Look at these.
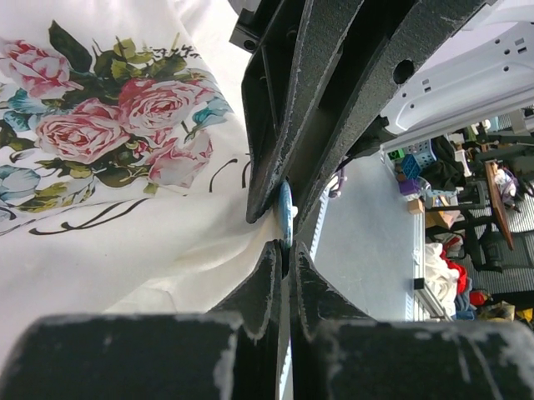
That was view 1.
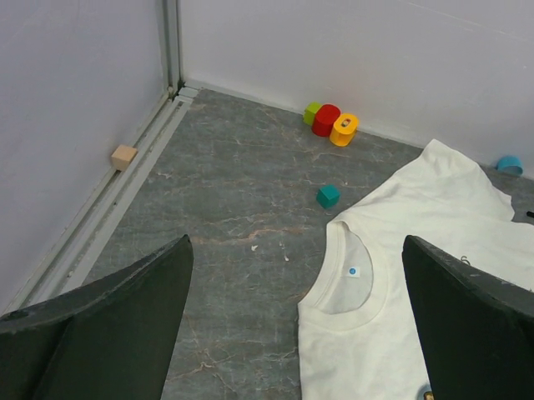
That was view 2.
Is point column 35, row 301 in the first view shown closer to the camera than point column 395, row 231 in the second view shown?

yes

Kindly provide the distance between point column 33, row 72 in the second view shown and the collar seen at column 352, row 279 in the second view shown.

44.4cm

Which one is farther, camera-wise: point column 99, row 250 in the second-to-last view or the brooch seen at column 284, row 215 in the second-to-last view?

point column 99, row 250 in the second-to-last view

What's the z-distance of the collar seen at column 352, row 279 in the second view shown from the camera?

48.8cm

